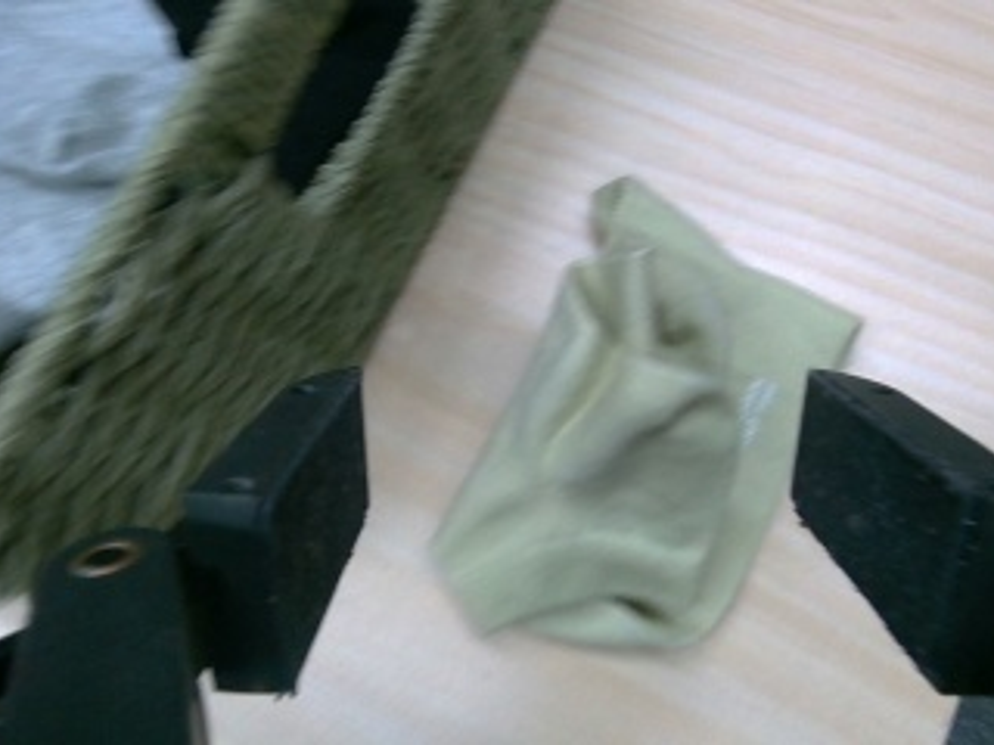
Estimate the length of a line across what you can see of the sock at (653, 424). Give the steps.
Real size: about 12.7 cm
Edge pixels: (554, 636), (729, 262)
Size in pixels = sqrt((729 - 554)^2 + (636 - 262)^2) = 413 px
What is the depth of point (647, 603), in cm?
18.5
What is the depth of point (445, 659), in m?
0.200
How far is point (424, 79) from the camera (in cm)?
17.6
